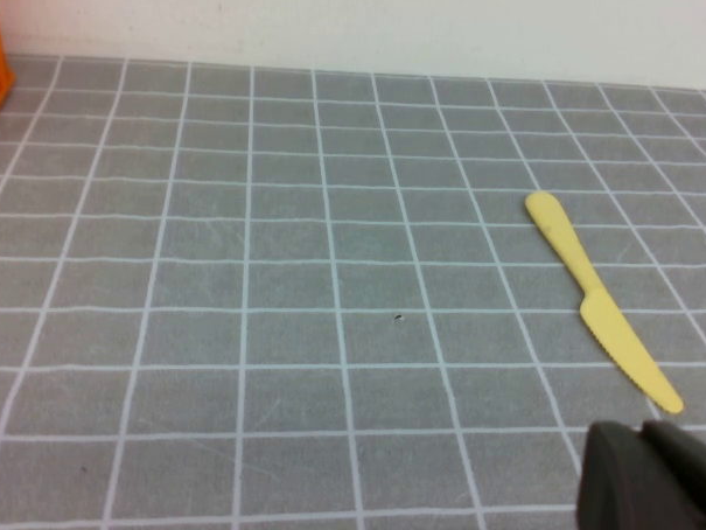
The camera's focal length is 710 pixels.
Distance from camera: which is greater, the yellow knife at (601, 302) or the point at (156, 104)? The point at (156, 104).
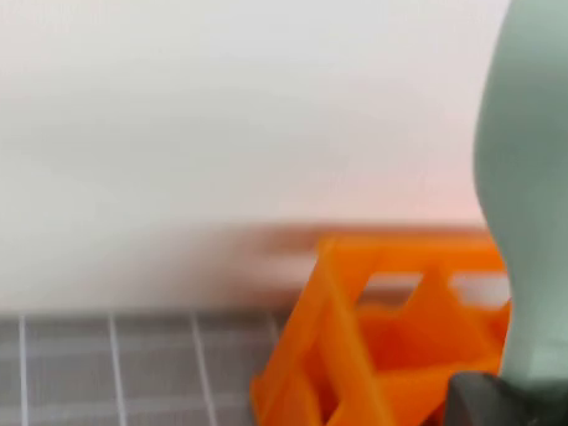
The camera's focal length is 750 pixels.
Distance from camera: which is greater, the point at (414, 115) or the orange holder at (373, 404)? The point at (414, 115).
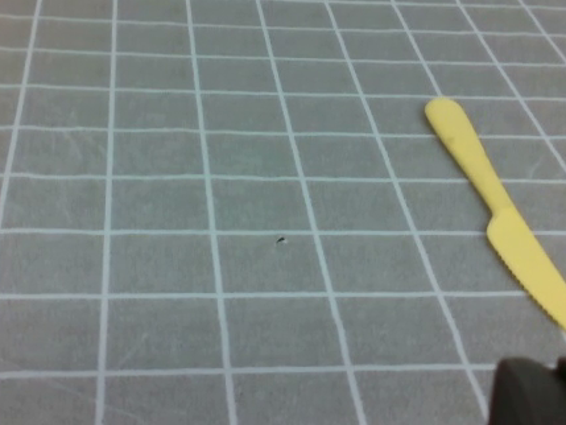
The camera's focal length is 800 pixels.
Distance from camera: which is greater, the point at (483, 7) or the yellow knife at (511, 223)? The point at (483, 7).
